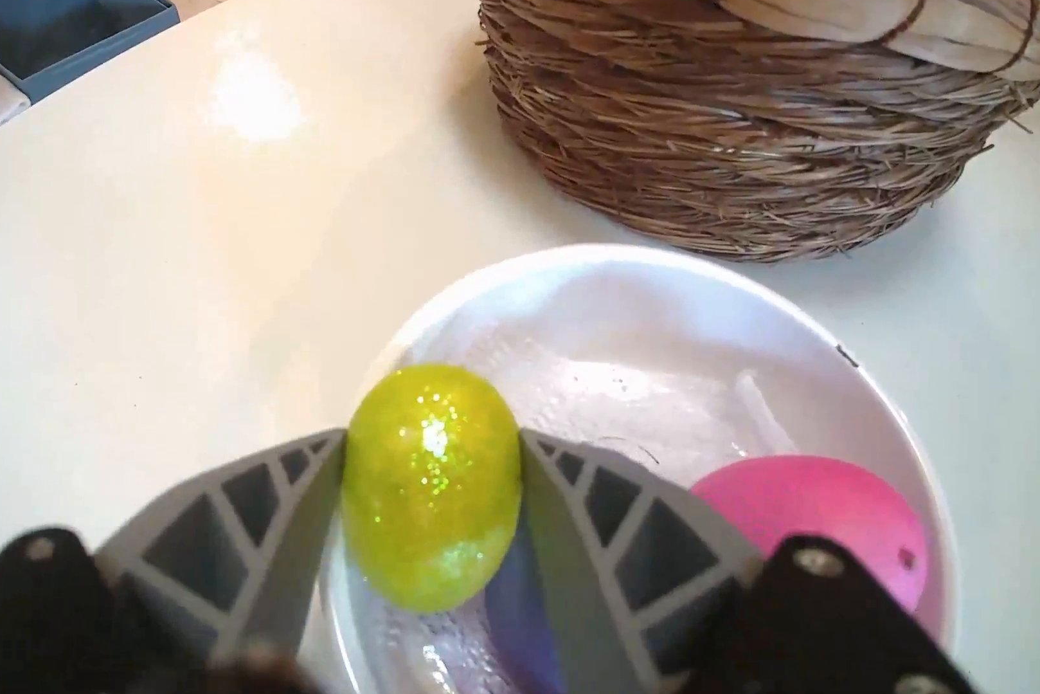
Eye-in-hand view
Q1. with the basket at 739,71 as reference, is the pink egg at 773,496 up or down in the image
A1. down

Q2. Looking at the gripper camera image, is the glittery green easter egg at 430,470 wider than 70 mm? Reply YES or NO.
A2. NO.

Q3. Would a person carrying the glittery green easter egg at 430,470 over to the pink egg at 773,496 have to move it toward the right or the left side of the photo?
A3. right

